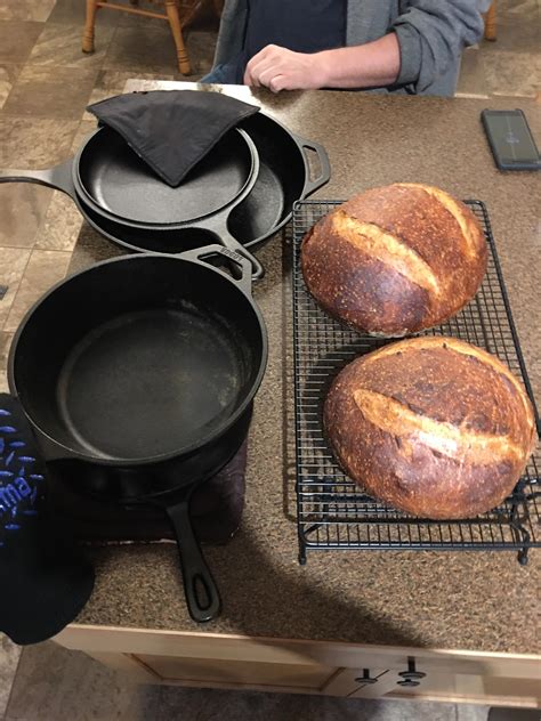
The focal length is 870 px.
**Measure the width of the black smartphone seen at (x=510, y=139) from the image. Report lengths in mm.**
67 millimeters wide.

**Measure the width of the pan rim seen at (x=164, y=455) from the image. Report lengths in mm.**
251 millimeters wide.

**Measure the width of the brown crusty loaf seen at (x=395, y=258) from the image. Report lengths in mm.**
220 millimeters wide.

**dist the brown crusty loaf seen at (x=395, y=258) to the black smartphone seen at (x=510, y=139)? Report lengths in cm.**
Looks like 42.9 centimeters.

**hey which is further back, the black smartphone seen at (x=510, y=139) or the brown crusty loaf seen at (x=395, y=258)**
The black smartphone is more distant.

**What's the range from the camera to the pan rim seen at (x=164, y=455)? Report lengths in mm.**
It's roughly 838 millimeters from the lens.

